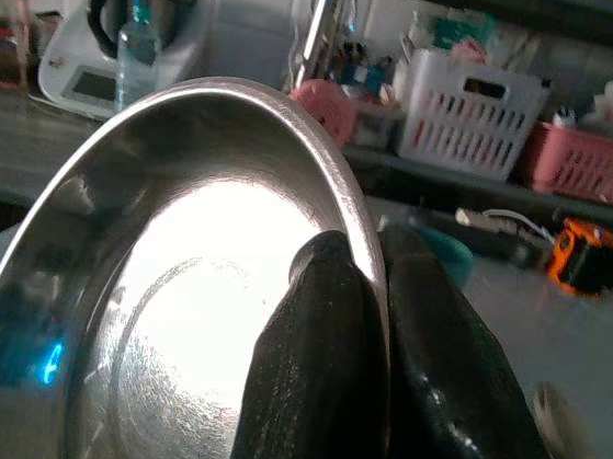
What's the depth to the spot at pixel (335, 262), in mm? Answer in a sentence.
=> The spot at pixel (335, 262) sits 76 millimetres from the camera.
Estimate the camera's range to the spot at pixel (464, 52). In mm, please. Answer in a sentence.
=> Along the camera's viewing axis, the spot at pixel (464, 52) is 792 millimetres out.
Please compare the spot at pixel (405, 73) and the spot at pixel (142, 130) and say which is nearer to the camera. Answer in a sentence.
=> Between the spot at pixel (405, 73) and the spot at pixel (142, 130), the one closer to the camera is the spot at pixel (142, 130).
